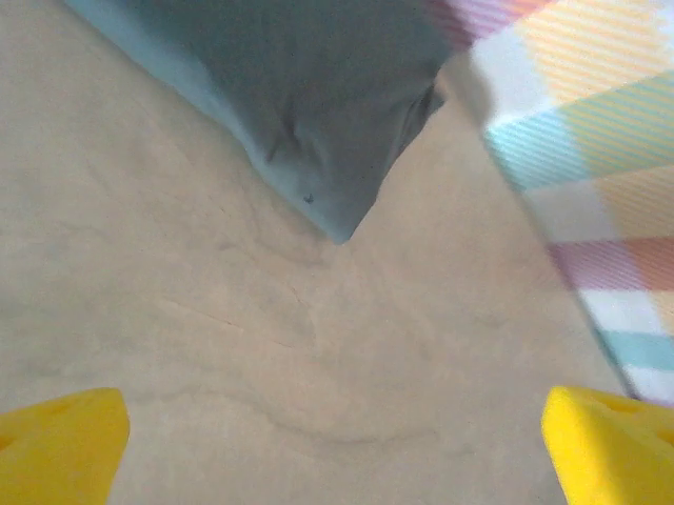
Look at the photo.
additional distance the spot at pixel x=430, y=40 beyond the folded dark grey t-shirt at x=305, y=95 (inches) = 3
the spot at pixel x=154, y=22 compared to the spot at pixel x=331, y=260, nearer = spot at pixel x=154, y=22
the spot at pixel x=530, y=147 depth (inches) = 17
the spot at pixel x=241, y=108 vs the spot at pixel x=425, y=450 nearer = spot at pixel x=241, y=108
